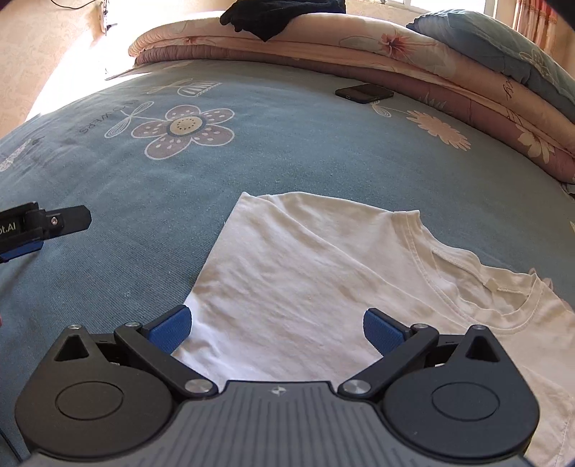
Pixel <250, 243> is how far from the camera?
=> 0.204 m
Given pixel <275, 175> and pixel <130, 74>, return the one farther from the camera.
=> pixel <130, 74>
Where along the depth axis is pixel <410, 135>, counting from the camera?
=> 0.385 m
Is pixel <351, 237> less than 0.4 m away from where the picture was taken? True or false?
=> true
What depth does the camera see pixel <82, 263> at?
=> 0.190 m
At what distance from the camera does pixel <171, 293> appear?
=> 0.179 m
